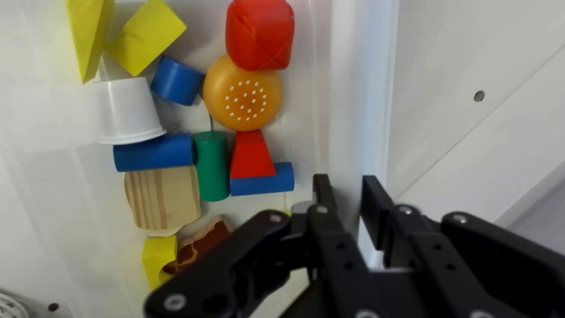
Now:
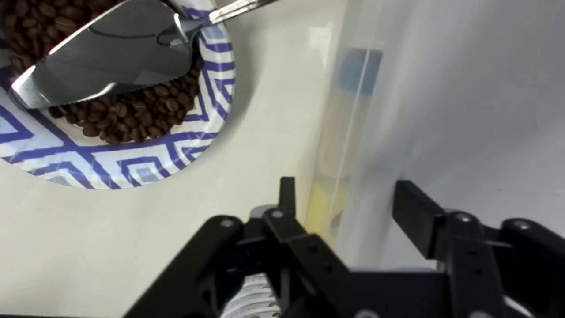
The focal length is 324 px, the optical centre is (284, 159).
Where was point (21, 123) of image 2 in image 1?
out of view
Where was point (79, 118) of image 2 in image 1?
out of view
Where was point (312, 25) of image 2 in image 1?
out of view
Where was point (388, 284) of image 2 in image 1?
on the gripper
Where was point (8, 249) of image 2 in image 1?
out of view
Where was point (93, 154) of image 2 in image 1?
out of view
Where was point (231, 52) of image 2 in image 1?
out of view
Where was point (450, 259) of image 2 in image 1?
on the gripper
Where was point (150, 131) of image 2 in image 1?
out of view
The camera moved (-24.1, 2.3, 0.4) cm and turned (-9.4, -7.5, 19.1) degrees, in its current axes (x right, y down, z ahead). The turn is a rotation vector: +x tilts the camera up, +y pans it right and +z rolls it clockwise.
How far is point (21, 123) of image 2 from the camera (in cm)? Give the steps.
Same point in image 1: out of view, so can't triangulate
Depth: about 19.7 cm
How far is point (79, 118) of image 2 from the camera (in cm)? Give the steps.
Same point in image 1: out of view, so can't triangulate
Depth: about 21.1 cm
